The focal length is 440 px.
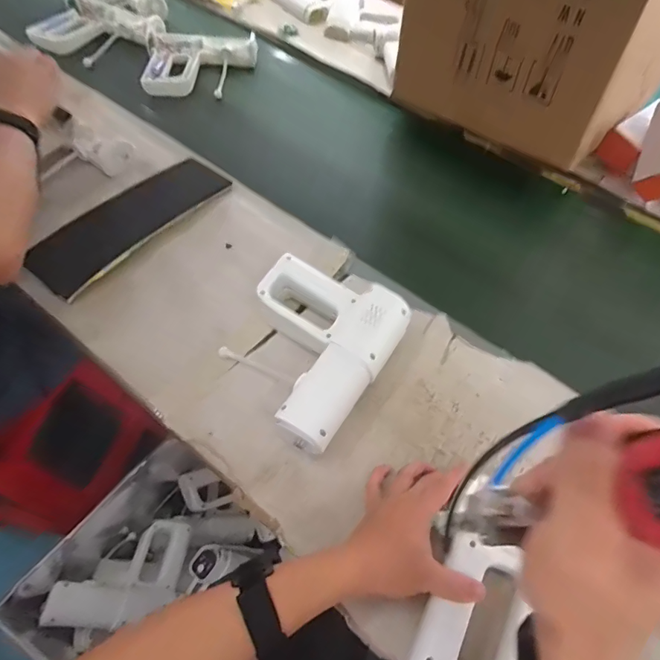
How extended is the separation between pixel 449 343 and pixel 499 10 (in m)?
0.508

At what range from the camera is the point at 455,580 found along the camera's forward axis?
36.5 centimetres

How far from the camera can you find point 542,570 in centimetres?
16.3

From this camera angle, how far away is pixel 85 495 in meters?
1.060

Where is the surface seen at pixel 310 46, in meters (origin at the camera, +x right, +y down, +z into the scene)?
(-0.038, -0.642, 1.080)

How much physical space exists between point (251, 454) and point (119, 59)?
944 millimetres

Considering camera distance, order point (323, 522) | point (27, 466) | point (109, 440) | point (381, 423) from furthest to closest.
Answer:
point (109, 440) → point (27, 466) → point (381, 423) → point (323, 522)

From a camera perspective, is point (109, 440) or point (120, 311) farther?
point (109, 440)

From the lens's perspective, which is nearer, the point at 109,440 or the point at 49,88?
the point at 49,88

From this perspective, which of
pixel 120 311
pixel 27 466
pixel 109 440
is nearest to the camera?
pixel 120 311

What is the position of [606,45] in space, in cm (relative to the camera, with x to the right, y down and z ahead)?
(38.2, -38.8, 61.4)

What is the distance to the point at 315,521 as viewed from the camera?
463 millimetres

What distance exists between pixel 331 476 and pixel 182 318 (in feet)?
0.965

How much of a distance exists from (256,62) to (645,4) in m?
0.731

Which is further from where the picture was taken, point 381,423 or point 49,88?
point 49,88

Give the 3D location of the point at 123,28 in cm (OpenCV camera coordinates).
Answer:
(-45.2, -66.1, 108.8)

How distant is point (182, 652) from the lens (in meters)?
0.320

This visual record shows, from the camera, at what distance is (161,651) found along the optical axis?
0.314 metres

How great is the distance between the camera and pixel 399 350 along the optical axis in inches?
22.10

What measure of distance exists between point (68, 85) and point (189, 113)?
0.227 metres

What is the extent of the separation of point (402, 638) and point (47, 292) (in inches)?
23.29

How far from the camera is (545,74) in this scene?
676mm

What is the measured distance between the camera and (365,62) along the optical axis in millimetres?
1035
